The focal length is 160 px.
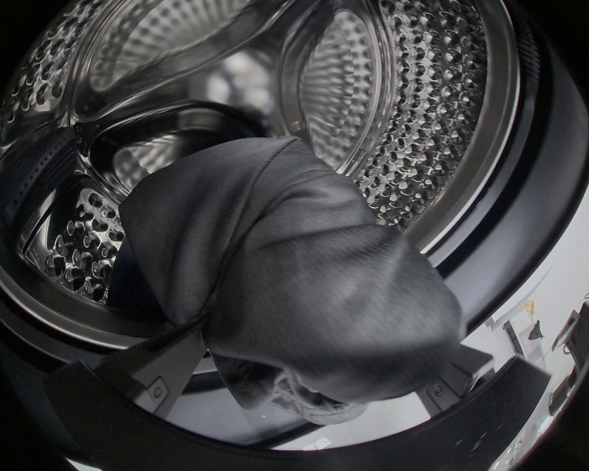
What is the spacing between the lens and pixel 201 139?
17.3 centimetres

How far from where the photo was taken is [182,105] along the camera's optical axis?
0.128 m

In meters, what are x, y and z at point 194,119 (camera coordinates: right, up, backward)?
(-0.119, 0.141, -0.148)

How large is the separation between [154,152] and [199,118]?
0.267 feet

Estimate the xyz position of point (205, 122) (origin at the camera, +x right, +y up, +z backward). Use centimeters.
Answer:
(-10.8, 13.9, -15.6)

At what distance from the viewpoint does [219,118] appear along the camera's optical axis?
15.7 centimetres

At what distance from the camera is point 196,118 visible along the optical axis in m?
0.147

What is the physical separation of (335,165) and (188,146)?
256 millimetres

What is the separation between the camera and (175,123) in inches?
5.61

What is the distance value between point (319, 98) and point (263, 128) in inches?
3.55

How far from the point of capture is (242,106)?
0.154m

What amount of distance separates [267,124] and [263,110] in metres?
0.021

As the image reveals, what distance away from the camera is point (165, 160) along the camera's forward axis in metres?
0.174

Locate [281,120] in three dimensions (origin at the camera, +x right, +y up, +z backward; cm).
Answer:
(-1.4, 15.2, -18.3)

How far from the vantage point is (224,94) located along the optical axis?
13.5 cm

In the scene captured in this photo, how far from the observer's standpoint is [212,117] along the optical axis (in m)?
0.153
